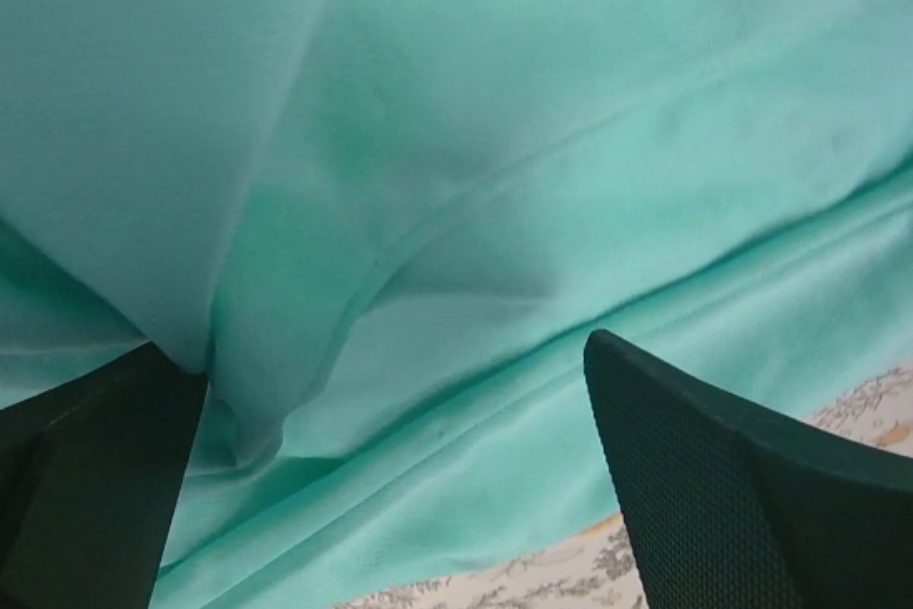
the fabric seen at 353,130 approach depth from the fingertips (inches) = 1.0
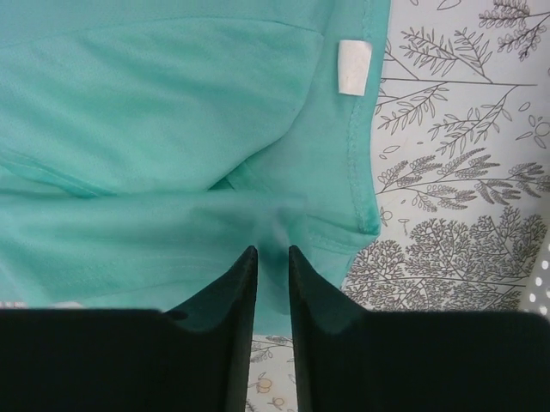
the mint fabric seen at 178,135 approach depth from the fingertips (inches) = 2.3
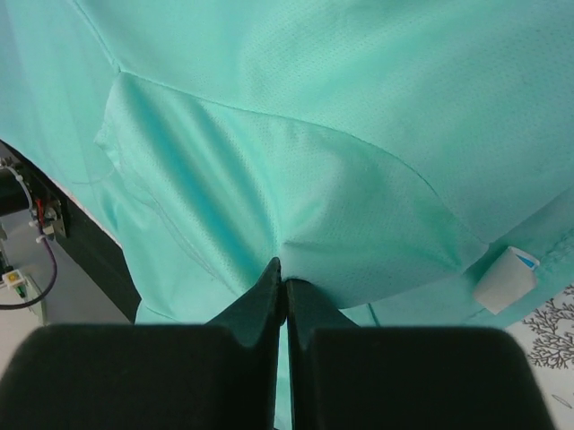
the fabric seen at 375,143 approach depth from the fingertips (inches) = 1.4
